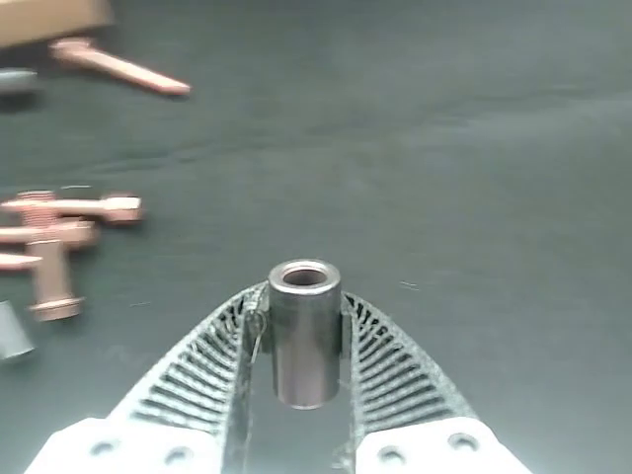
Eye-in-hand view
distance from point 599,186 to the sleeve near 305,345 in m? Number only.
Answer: 0.272
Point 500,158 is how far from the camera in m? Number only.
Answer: 0.303
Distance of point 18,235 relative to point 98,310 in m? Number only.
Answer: 0.069
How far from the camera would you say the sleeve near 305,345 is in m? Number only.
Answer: 0.119
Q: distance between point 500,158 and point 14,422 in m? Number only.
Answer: 0.345
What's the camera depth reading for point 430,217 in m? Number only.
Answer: 0.294
